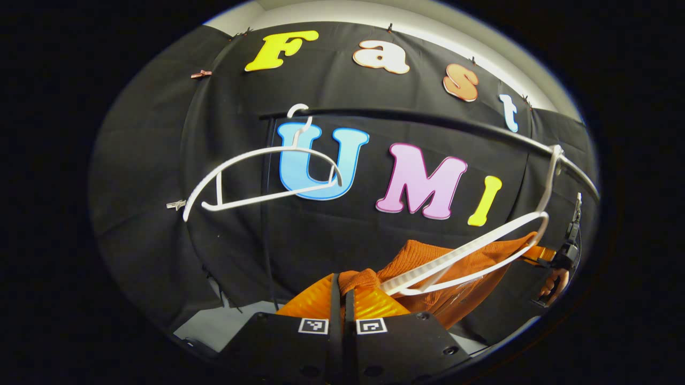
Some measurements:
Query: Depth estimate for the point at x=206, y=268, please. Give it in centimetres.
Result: About 72.6 cm.
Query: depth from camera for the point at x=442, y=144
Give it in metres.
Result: Roughly 0.541 m from the viewpoint.
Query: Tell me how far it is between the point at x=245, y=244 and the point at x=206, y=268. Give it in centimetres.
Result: 45.4 cm or so.
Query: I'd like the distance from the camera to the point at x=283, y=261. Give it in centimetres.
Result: It's about 73.9 cm away.
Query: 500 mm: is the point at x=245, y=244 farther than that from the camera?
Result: yes
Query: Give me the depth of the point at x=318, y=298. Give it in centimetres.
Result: About 9.3 cm from the camera.
